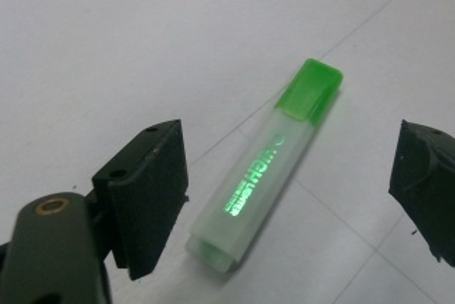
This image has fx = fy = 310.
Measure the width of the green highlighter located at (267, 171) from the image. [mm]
Somewhere near 23mm.
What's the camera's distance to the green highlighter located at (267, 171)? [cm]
Somewhere near 14.0cm.
